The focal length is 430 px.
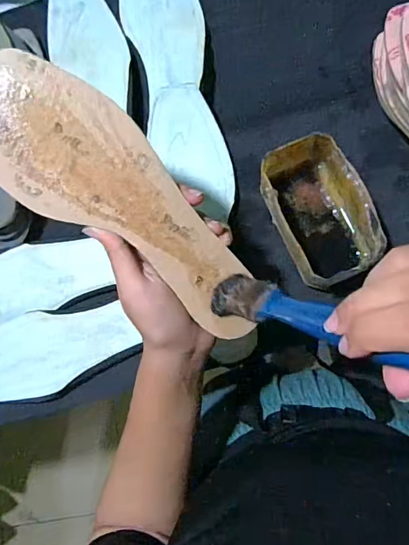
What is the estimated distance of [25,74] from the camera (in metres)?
0.254

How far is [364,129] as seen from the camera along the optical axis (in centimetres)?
43.3

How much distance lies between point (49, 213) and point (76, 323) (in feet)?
0.623

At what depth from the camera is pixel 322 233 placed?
419mm

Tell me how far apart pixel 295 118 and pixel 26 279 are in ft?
1.086

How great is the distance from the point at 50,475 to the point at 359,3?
59.45 inches

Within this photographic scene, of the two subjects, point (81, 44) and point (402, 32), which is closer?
point (402, 32)

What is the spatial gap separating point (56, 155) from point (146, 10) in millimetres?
308

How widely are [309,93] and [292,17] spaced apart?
97 millimetres

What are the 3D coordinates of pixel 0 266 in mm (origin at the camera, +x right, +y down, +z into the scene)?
(-220, -6, 463)

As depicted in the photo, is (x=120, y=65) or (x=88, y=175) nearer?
(x=88, y=175)

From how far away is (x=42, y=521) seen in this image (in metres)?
1.379

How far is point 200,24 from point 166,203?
0.977ft

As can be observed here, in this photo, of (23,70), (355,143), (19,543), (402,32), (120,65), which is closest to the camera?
(23,70)

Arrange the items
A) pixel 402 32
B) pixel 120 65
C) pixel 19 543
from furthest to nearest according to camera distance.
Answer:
1. pixel 19 543
2. pixel 120 65
3. pixel 402 32

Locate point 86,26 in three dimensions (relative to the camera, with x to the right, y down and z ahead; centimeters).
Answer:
(-13.4, -27.9, 48.7)

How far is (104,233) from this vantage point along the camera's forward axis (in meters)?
0.279

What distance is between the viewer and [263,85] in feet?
1.541

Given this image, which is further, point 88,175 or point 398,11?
point 398,11

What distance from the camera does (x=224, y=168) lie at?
1.438ft

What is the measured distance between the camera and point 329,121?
17.46 inches

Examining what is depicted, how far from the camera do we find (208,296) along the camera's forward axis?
0.972 feet

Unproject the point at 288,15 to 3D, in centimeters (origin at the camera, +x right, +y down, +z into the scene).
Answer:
(9.5, -28.8, 48.2)
